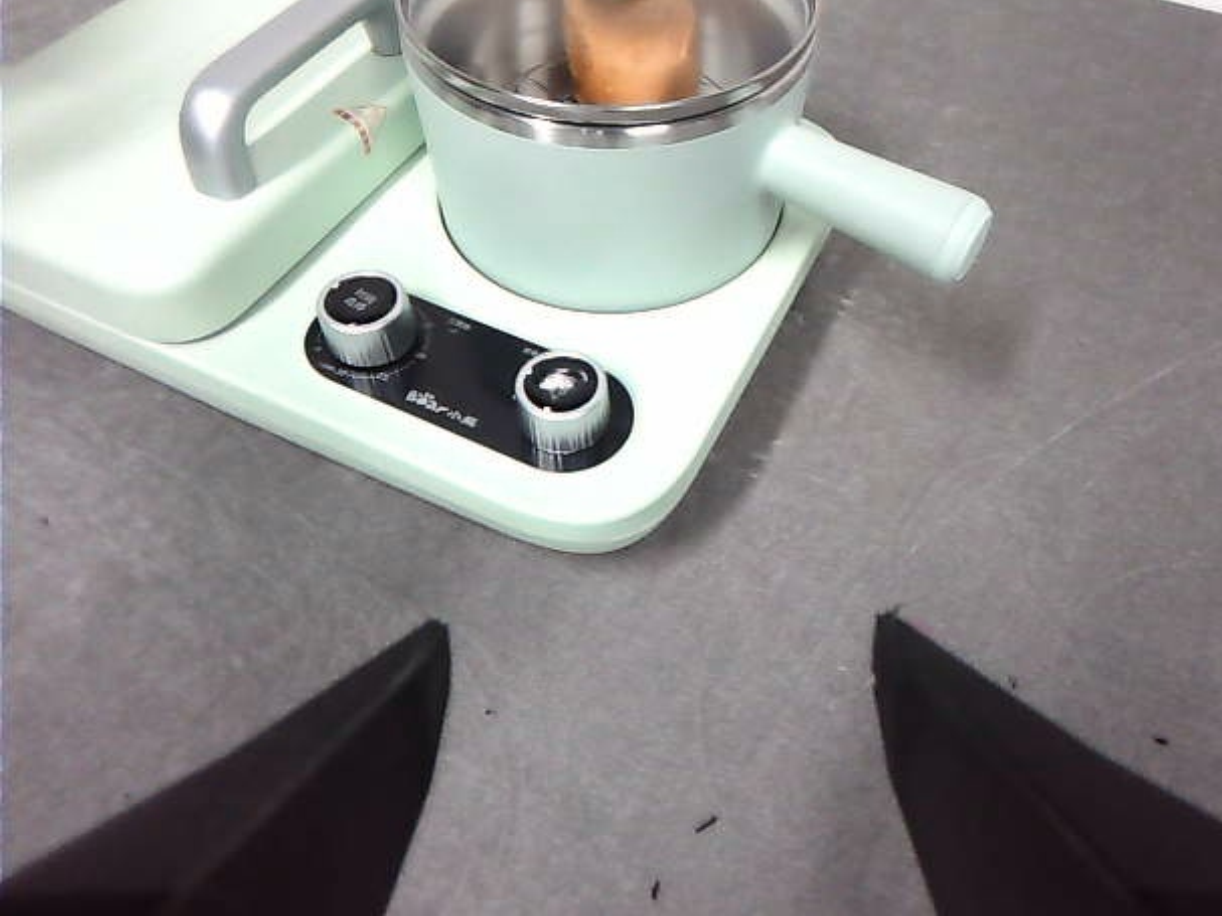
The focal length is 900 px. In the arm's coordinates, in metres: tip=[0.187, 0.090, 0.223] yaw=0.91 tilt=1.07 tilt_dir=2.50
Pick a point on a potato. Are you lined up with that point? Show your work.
Potato: pixel (627, 37)
Where the gripper would land, going straight down: below the image
Gap right in the image ≈ -0.016 m
Gap up in the image ≈ 0.270 m
Image right, in the arm's axes = (cos(yaw), sin(yaw)) = (cos(0.91), sin(0.91)) = (0.614, 0.790)
Image up, in the arm's axes = (-sin(yaw), cos(yaw)) = (-0.790, 0.614)
Move = gap right × image right + gap up × image up = -0.016 × (0.614, 0.790) + 0.270 × (-0.790, 0.614) = (-0.223, 0.153) m
New position = tip + move = (0.187, 0.090) + (-0.223, 0.153) = (-0.036, 0.243) m
Distance to move = √((-0.223)² + 0.153²) = 0.270 m
Lined up (within 0.02 m)? 0.270 ≥ 0.02, so no
